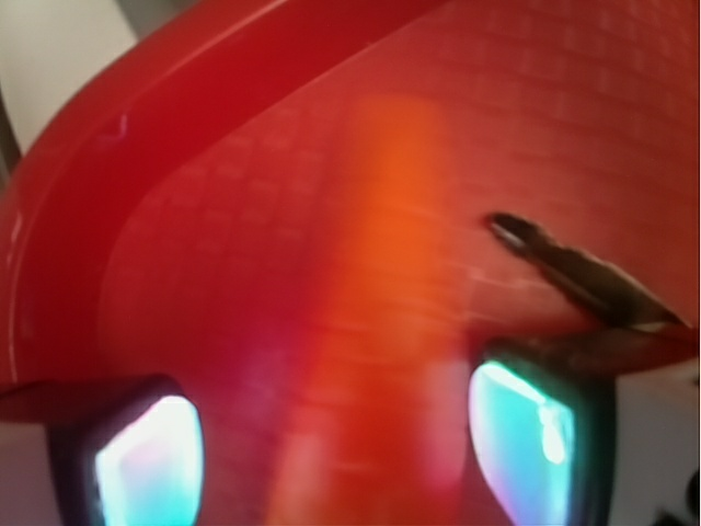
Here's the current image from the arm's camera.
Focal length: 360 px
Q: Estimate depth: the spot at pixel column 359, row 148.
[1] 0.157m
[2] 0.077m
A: [2]
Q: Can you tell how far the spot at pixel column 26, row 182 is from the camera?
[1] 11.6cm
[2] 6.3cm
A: [2]
